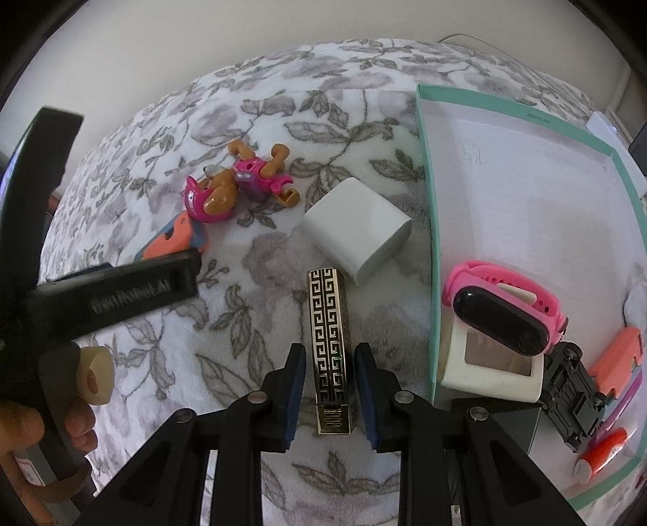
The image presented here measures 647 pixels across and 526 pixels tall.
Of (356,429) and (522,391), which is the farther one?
(356,429)

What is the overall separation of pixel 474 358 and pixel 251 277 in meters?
0.132

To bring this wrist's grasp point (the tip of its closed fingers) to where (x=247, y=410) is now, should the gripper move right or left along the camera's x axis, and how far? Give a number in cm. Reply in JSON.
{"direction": "left", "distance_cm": 2.7}

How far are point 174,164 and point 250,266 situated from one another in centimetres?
17.1

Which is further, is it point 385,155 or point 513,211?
point 385,155

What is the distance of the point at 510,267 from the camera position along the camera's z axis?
0.384 feet

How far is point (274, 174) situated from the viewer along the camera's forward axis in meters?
0.150

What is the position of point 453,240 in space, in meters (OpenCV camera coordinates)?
(0.072, -0.026, 0.129)

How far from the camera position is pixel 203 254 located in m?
0.166

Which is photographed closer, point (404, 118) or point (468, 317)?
point (468, 317)

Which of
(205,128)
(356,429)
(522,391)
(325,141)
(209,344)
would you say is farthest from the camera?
(205,128)

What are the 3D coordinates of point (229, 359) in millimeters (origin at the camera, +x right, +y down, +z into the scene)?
(-61, 46, 141)

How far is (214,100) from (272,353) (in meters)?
0.325

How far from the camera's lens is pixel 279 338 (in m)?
0.138

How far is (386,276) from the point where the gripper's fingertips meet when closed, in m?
0.052

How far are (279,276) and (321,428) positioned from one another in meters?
0.089

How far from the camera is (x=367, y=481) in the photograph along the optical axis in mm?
106

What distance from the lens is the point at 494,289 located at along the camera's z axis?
8.0cm

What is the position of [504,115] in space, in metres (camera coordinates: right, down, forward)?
(0.147, -0.141, 0.131)

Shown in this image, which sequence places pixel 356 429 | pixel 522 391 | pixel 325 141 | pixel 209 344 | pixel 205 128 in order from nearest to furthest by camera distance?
pixel 522 391 < pixel 356 429 < pixel 209 344 < pixel 325 141 < pixel 205 128

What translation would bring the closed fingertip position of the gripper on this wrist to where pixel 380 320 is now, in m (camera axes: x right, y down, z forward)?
(0.027, -0.018, 0.000)

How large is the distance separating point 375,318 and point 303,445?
0.274 feet

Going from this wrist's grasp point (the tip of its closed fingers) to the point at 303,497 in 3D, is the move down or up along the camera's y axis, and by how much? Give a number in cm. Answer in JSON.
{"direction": "down", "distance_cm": 9.0}

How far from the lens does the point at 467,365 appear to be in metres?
0.084

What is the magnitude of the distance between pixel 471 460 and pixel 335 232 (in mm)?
109

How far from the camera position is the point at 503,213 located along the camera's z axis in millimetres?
126

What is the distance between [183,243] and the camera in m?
0.148
